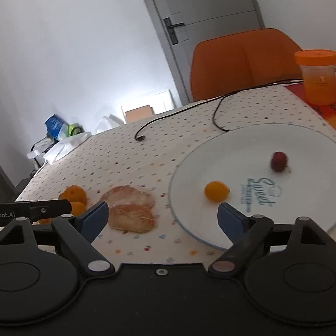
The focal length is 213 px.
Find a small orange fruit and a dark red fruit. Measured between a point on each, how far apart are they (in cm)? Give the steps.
Small orange fruit: at (216, 191), depth: about 23.1 cm
Dark red fruit: at (279, 161), depth: about 22.9 cm
Offset across the image: about 8.6 cm
Depth offset = 23.1 - 22.9 = 0.2 cm
Distance = sqrt(offset across the image^2 + depth offset^2) = sqrt(8.6^2 + 0.2^2) = 8.6 cm
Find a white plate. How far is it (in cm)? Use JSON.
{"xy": [327, 148], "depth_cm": 19.7}
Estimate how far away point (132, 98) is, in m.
1.856
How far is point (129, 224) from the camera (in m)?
0.250
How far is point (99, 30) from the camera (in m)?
1.552
